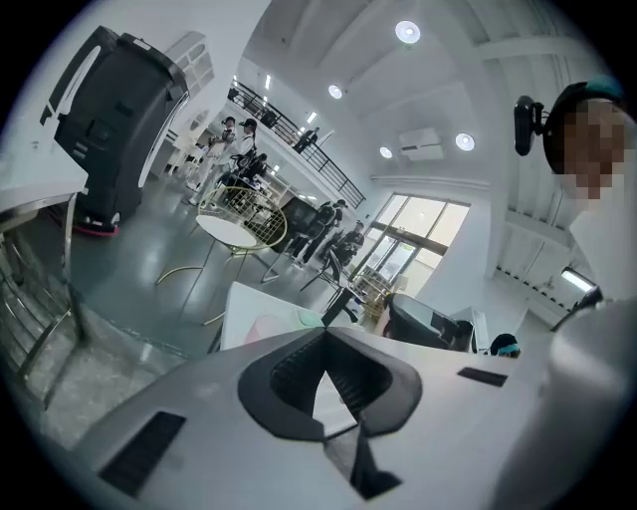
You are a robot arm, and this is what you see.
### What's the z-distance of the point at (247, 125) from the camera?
The point at (247, 125) appears at a camera distance of 5.5 ft.

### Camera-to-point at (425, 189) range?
From where the picture was taken, the point at (425, 189) is about 15.5 ft away.

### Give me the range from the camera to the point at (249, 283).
The point at (249, 283) appears at a camera distance of 4.3 ft.

